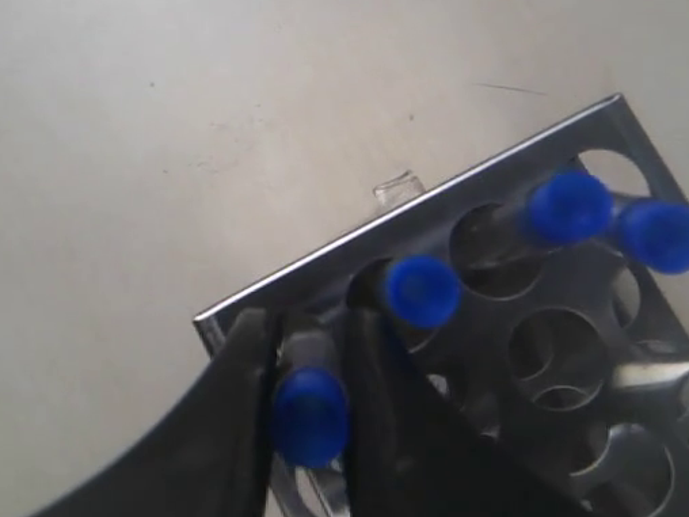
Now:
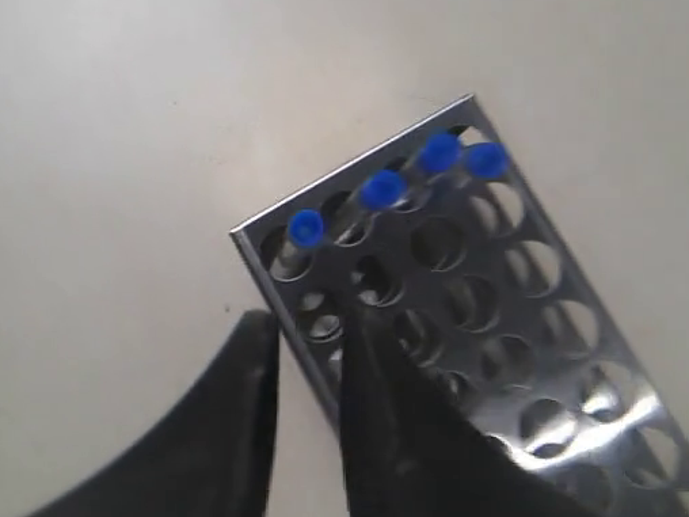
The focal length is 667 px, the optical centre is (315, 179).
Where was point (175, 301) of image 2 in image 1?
[141, 372]
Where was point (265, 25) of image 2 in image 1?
out of view
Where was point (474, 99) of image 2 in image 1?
[620, 104]
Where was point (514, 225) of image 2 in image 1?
out of view
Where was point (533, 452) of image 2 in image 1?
out of view
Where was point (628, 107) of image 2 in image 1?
out of view
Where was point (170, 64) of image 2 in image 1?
[147, 30]
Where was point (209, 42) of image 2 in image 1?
[203, 0]
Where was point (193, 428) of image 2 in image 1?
on the gripper
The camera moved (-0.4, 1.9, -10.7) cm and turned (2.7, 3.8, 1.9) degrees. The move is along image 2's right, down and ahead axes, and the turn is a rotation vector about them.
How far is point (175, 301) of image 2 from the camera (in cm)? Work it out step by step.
In image 1: (141, 372)
Lens distortion: small
With the camera's turn undone = (141, 372) rotated by (-2.7, -3.8, -1.9) degrees = (97, 417)
Shift in y = 417 - 301 = 116 px
Pixels from centre = 417 - 179 = 238 px
Depth = (focal length * move down - pixels from centre * move ahead) / shift = (667 * 1.9 - 238 * (-10.7)) / 116 = (1267.3 - (-2546.6)) / 116 = 3813.9 / 116 = 32.9 cm
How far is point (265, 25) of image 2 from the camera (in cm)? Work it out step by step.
In image 1: out of view, so can't triangulate
Depth: about 35.9 cm
